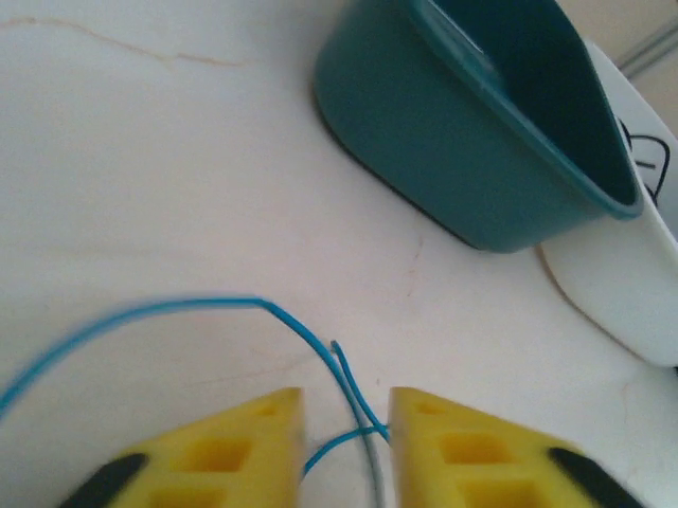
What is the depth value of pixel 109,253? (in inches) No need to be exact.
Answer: 4 in.
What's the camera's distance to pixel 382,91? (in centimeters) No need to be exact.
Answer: 15 cm.
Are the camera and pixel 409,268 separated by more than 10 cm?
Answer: Yep.
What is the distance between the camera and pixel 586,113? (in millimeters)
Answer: 249 mm.
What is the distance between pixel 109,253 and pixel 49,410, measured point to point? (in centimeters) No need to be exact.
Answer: 4 cm.
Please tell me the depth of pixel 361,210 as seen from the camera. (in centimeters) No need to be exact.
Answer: 17 cm.
